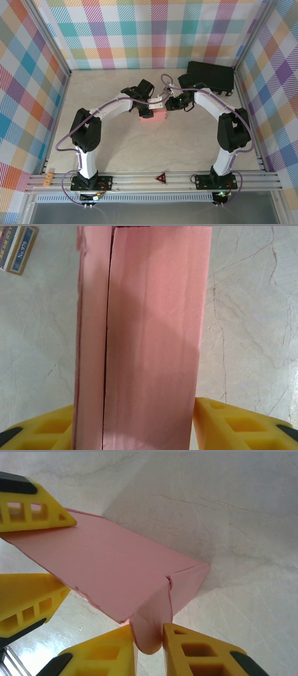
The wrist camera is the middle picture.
how far to the small printed card packet at (16, 247) from gripper tips in each direction
A) left: 14.0 centimeters, down: 7.5 centimeters and forward: 15.0 centimeters
B) right: 14.0 centimeters, up: 7.5 centimeters and forward: 15.0 centimeters
C) right: 14.0 centimeters, down: 7.5 centimeters and forward: 15.0 centimeters
D) left: 14.0 centimeters, up: 7.5 centimeters and forward: 15.0 centimeters
D)
How far away from the viewer does the box at (149, 343) sit?
A) 7.3 centimeters
B) 11.2 centimeters
C) 17.0 centimeters
D) 4.8 centimeters
A)
What is the two-direction offset between the gripper axis and the box at (149, 343)?
A) right: 0.0 centimeters and up: 3.8 centimeters
B) right: 0.0 centimeters and down: 3.8 centimeters
A)
